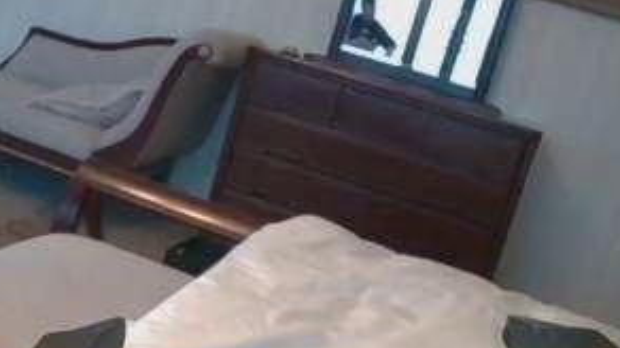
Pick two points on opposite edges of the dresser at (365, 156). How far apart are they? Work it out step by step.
Actual span ≈ 148.9 cm
Edge pixels: (233, 121), (518, 198)
Span in the image = √((518 - 233)² + (198 - 121)²) = 295 px
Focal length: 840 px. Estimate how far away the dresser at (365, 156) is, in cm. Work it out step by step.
Distance = focal length × actual span / span in the image = 840 × 148.9 / 295 = 424.0 cm
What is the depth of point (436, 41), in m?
4.727
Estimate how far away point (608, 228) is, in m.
4.682
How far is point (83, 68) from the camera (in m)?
4.952
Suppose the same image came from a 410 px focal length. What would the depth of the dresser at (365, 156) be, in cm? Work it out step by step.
Distance = focal length × actual span / span in the image = 410 × 148.9 / 295 = 206.9 cm
